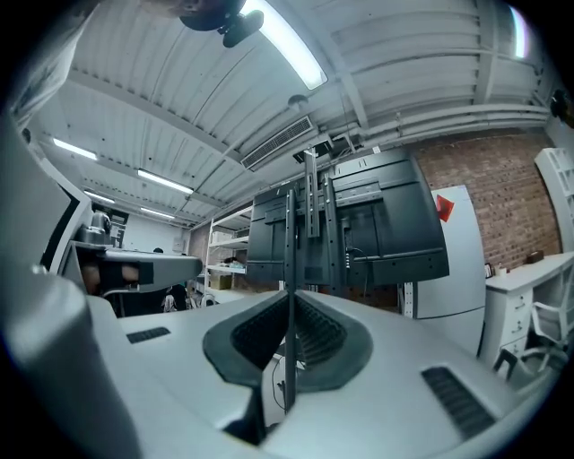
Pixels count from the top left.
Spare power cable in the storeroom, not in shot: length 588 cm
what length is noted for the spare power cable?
The spare power cable is noted as 588 cm long.
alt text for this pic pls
Wide-angle gripper view of an industrial-style office, facing the backs of mounted monitors.
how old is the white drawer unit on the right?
Can't tell from a photo.
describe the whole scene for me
A fisheye view of an indoor workspace with a white corrugated ceiling, strip lights and exposed pipes. The backs of dark monitors on a metal upright fill the middle, with dark gripper fingers in front of them. There are white shelves on the left, and a brick wall with a white desk and drawers on the right.
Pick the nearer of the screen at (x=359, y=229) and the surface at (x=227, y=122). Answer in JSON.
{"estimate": "screen at (x=359, y=229)"}
